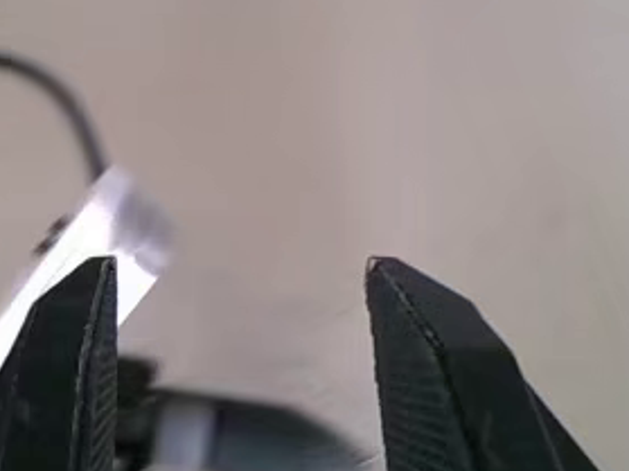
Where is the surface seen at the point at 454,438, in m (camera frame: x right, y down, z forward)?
(0.011, 0.017, 0.078)

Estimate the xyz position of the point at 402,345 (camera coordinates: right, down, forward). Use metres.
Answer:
(0.008, 0.011, 0.093)

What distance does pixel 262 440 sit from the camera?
24.8 cm

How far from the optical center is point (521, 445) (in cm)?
7.7

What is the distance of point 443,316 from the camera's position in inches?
3.53

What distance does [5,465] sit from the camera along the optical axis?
0.066 meters

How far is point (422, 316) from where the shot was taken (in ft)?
0.295

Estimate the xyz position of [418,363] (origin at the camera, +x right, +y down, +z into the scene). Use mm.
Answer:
(9, 12, 88)

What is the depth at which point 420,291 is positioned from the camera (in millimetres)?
94

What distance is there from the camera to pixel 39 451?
6.7 cm

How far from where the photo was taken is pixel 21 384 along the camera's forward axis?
0.241 ft

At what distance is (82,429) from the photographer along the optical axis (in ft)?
0.232
